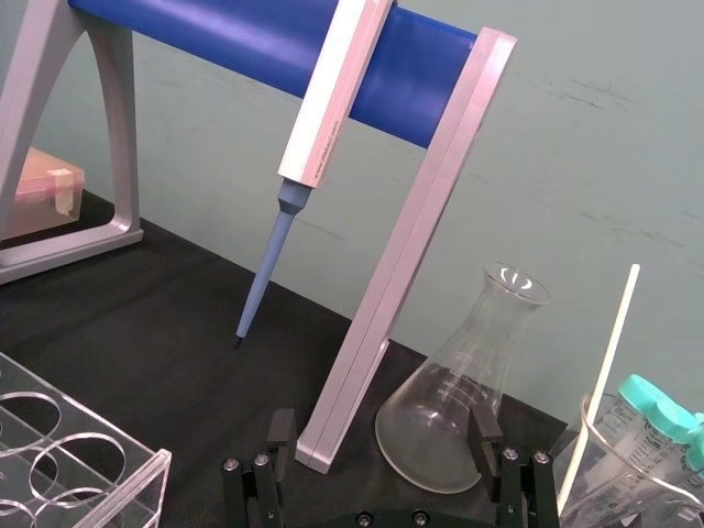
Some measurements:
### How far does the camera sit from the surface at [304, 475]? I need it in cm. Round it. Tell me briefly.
The surface at [304, 475] lies at roughly 27 cm from the camera.

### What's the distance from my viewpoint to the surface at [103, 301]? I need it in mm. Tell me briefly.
The distance from the camera to the surface at [103, 301] is 354 mm.

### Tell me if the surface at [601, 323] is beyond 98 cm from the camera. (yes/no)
No

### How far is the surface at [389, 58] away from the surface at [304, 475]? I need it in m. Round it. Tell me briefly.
The distance of the surface at [389, 58] from the surface at [304, 475] is about 0.26 m.

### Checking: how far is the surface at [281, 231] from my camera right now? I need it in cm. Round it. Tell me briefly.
The range from the camera to the surface at [281, 231] is 25 cm.

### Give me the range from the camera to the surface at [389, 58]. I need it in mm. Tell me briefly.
Measured from the camera, the surface at [389, 58] is 250 mm away.

